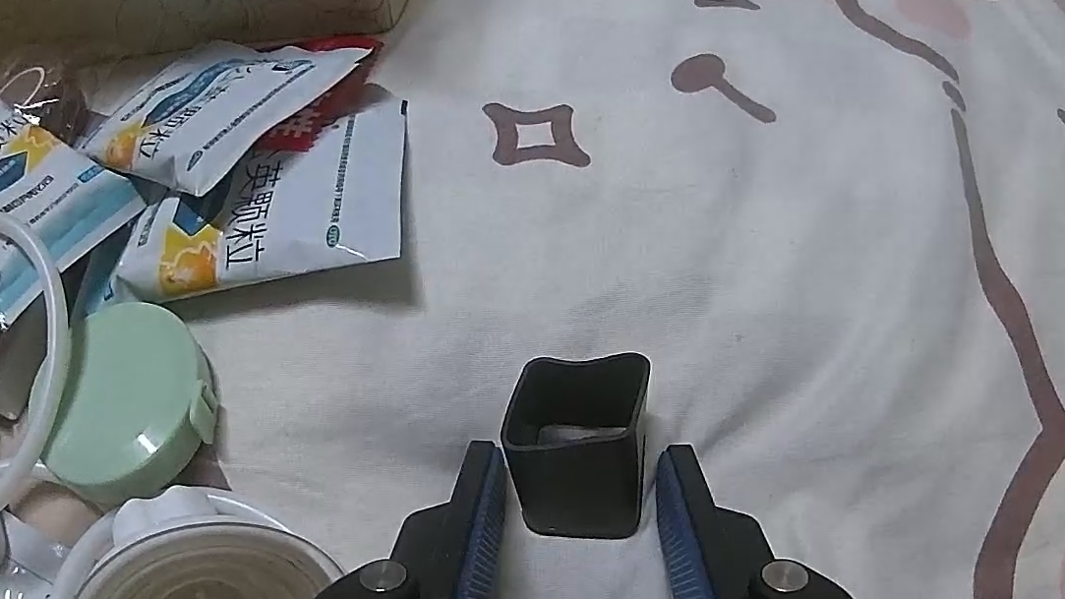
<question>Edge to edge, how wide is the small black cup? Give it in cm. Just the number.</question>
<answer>2.4</answer>
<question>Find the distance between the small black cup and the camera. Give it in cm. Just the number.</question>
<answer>11.3</answer>
